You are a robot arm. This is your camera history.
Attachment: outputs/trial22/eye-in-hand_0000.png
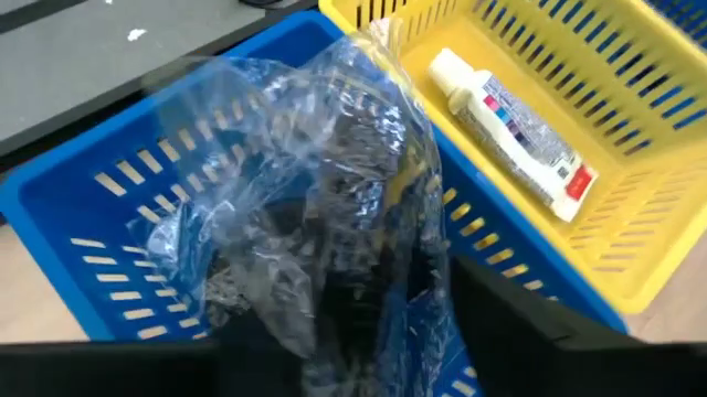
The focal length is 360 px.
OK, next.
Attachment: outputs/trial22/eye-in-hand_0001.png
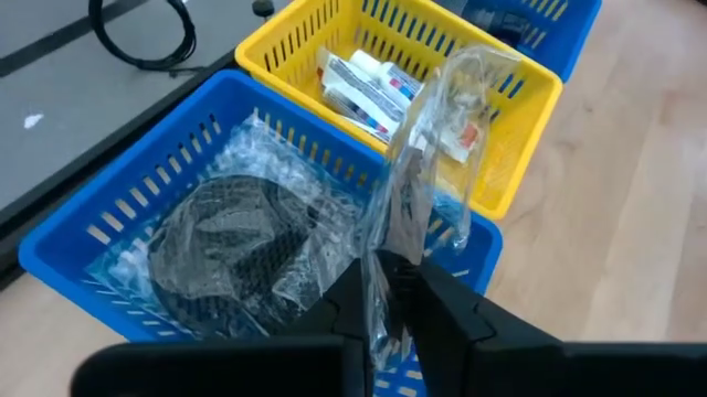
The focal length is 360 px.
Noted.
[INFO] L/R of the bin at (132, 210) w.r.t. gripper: left
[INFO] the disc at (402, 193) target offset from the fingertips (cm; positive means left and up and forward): [+0, +3, -1]
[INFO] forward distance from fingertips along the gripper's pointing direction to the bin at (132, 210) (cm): 5
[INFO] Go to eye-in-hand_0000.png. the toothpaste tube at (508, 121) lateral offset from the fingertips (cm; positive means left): -6
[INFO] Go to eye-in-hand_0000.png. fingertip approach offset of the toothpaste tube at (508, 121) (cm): 8
